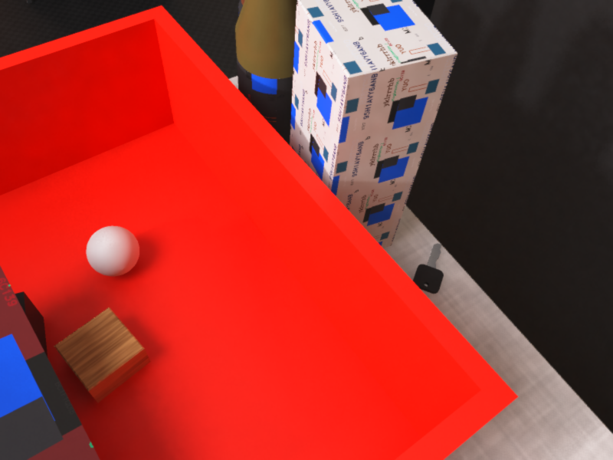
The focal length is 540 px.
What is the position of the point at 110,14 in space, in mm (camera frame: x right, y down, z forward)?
(-657, -724, 1825)

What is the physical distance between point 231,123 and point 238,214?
99mm

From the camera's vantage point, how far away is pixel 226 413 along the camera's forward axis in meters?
0.383

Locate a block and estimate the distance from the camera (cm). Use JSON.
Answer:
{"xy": [103, 354], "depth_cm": 37.5}

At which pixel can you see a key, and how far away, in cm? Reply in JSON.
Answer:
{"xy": [430, 273], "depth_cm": 45.9}

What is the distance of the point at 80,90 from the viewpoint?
0.452m

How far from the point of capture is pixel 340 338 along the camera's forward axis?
1.381 ft

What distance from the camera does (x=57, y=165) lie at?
19.41 inches

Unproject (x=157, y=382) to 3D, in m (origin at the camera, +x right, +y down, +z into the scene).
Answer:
(-0.108, 0.110, 0.393)

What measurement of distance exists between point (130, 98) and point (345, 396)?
0.318m

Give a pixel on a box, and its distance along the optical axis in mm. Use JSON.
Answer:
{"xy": [366, 101], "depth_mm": 314}

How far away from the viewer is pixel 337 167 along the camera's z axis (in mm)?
354

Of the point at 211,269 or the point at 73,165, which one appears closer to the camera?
the point at 211,269

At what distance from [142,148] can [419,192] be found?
533 millimetres

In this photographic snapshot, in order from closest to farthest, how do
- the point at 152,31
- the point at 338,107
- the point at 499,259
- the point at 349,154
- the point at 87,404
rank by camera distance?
the point at 338,107, the point at 349,154, the point at 87,404, the point at 152,31, the point at 499,259

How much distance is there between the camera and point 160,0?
1886 mm

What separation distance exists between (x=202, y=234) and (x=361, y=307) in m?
0.170

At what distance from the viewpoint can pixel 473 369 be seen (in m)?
0.290

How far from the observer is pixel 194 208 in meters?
0.483

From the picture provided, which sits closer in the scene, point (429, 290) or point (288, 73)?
point (288, 73)

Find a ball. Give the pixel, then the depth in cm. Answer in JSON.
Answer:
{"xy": [113, 251], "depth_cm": 41.2}
